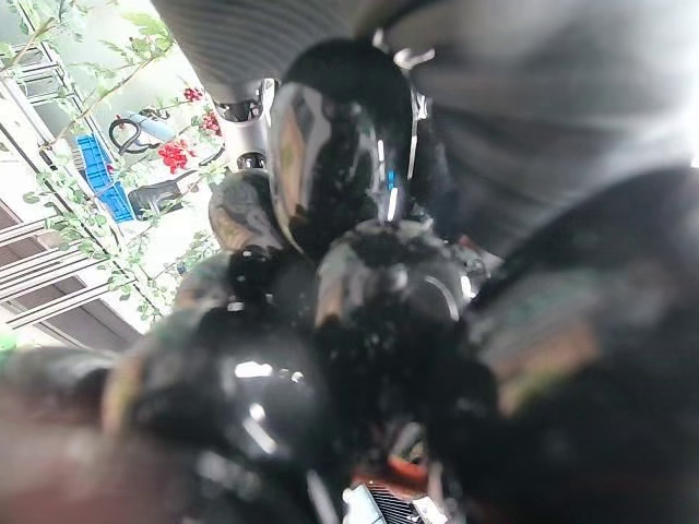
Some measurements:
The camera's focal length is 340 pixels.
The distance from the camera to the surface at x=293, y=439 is 0.063 m.
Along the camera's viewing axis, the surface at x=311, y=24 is 0.064 m out.
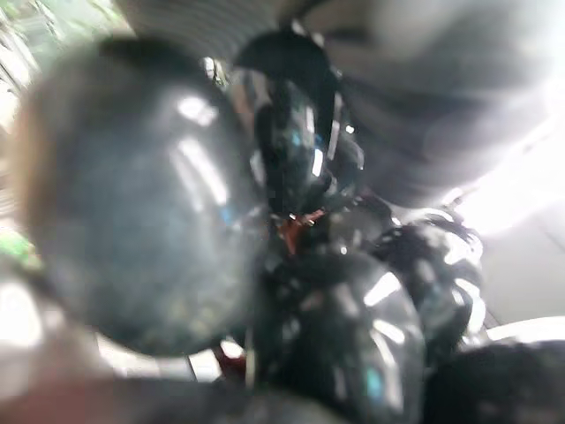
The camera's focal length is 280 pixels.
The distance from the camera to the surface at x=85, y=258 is 0.051 m.
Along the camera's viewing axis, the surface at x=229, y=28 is 0.064 m out.
